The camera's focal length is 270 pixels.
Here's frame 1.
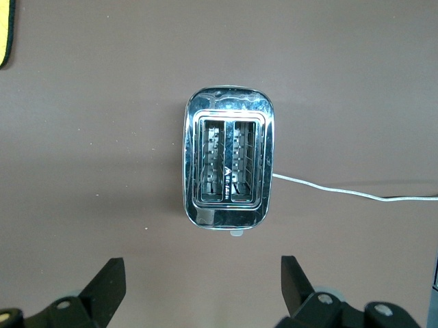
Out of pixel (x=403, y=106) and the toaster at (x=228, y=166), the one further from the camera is pixel (x=403, y=106).
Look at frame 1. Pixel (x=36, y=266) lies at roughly 645 millimetres from the camera.
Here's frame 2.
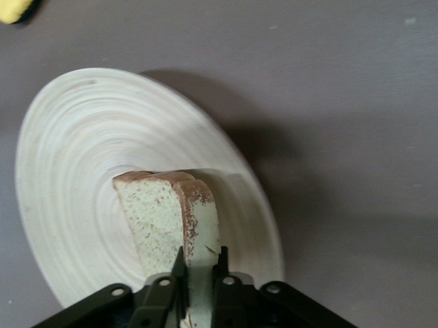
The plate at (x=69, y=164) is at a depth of 275 millimetres.
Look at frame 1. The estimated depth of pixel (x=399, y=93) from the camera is 624 millimetres.
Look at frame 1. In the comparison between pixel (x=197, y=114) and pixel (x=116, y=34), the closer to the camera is pixel (x=197, y=114).
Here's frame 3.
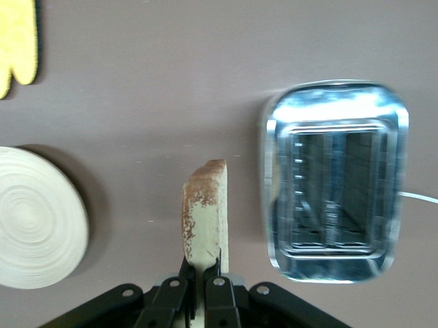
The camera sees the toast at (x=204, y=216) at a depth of 133 millimetres.
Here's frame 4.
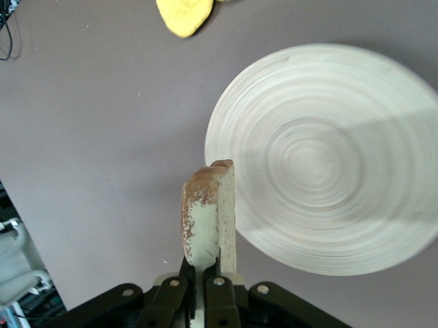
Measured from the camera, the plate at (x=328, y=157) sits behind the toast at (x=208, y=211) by 206 millimetres.
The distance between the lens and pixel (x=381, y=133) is 293 millimetres.
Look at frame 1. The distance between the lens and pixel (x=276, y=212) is 652 millimetres.
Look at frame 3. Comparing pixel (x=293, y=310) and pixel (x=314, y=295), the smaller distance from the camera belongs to pixel (x=293, y=310).
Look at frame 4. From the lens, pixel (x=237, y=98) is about 356 millimetres away.
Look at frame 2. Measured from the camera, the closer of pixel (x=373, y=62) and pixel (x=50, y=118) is pixel (x=373, y=62).
